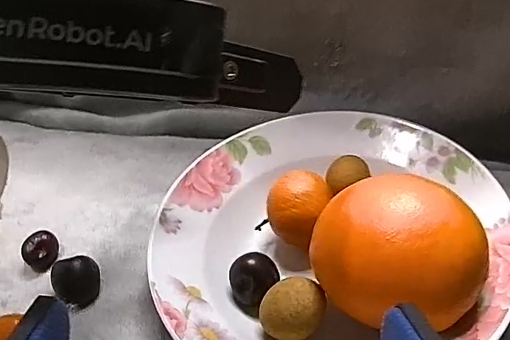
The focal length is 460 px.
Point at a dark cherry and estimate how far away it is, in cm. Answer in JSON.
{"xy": [253, 275], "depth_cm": 20.0}
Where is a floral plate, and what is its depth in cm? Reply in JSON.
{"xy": [212, 208], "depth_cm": 24.1}
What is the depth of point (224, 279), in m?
0.22
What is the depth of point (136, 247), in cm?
25.4
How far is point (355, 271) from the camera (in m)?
0.16
